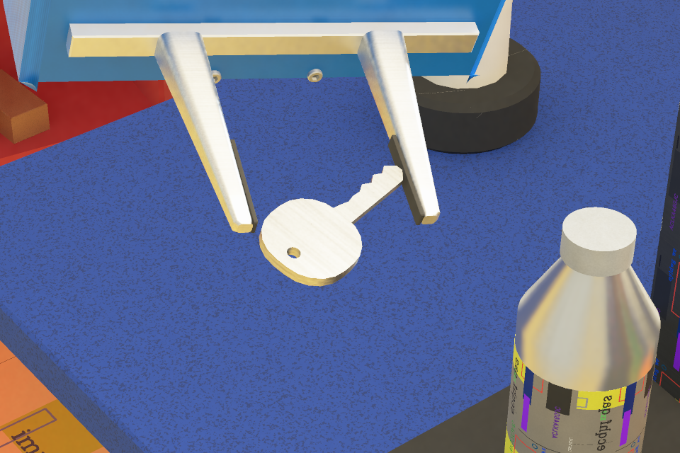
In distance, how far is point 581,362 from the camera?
0.732m

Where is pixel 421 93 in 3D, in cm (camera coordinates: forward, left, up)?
(102.7, -4.7, 7.6)

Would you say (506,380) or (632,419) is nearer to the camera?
(632,419)

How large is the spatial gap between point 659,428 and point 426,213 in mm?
373

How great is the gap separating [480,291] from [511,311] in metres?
0.022

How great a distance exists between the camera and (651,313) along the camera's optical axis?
0.745 metres

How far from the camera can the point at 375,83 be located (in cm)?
55.1

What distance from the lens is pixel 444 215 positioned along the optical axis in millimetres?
992

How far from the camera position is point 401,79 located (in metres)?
0.549

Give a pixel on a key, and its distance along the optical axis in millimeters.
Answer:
(322, 232), 506 millimeters

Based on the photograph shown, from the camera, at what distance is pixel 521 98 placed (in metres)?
1.031

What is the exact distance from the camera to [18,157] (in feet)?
7.374

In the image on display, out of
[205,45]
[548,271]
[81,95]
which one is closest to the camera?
[205,45]

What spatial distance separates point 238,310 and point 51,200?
0.473 feet

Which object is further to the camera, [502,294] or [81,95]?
[81,95]

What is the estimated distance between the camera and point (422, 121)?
1029 millimetres

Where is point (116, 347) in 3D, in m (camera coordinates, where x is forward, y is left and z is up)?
(0.900, 0.112, -0.061)

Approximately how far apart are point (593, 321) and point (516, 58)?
35.8cm
